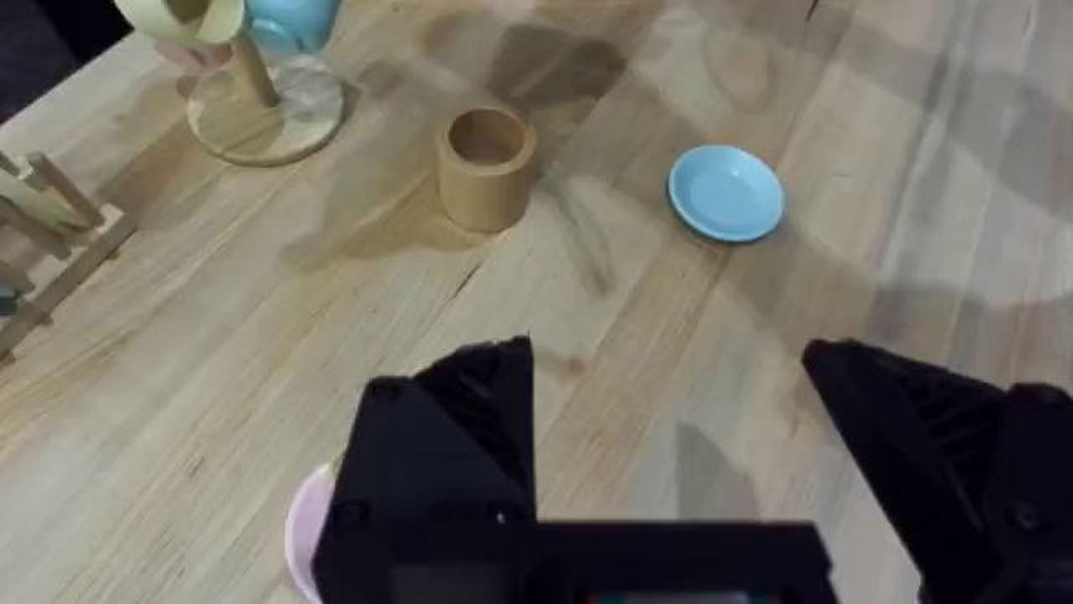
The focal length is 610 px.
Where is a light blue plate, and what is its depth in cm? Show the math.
Pixel: (726, 192)
Endpoints: (668, 193), (783, 193)
Span in the image = 783 - 668 = 115 px
Actual span ~ 8.1 cm
Depth = focal length * actual span / span in the image = 610 * 8.1 / 115 = 43.0 cm
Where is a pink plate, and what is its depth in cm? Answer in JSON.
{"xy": [302, 529], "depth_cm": 29.5}
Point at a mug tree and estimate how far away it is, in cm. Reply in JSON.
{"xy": [252, 76], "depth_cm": 38.6}
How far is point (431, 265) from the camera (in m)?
0.377
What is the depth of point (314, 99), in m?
0.417
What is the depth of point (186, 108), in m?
0.415
